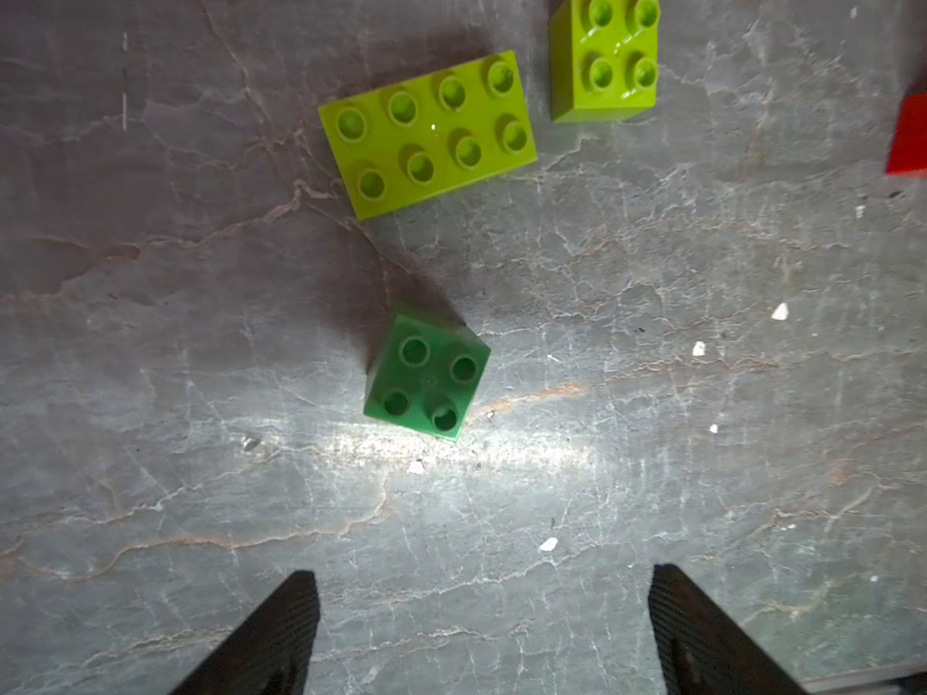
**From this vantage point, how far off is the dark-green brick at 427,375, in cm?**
12.5 cm

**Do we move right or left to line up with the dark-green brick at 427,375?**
left

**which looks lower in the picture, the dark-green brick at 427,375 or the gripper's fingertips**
the gripper's fingertips

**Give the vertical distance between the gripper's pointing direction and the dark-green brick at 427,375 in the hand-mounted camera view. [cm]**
up: 2.7 cm

